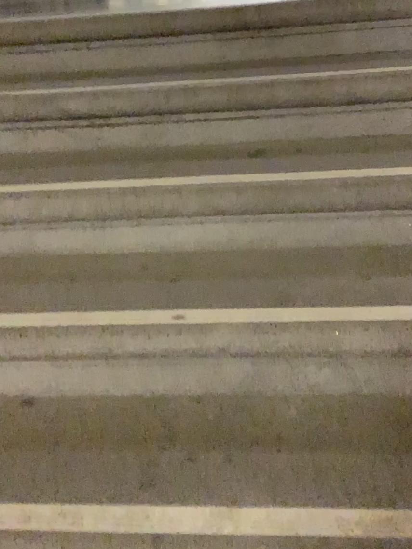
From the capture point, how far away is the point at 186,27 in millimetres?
2083

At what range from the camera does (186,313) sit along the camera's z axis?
4.45 ft

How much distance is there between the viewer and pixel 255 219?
158 cm

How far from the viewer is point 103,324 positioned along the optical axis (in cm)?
136

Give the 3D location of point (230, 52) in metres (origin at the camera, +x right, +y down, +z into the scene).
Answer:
(0.06, -0.59, 2.00)

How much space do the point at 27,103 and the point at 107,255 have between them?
55cm

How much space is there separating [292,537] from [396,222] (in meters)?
0.72

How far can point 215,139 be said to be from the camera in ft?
5.92

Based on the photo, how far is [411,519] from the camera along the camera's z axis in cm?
106

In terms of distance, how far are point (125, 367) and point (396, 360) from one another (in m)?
0.48

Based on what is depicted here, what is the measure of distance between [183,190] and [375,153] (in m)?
0.46

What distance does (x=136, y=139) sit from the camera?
182 centimetres

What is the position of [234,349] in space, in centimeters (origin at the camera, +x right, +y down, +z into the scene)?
(5, 13, 134)

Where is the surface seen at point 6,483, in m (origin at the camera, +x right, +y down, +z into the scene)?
(-0.31, 0.32, 1.22)

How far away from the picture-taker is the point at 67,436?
1319 mm

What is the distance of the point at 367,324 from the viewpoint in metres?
1.29

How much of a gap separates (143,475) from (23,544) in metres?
0.19
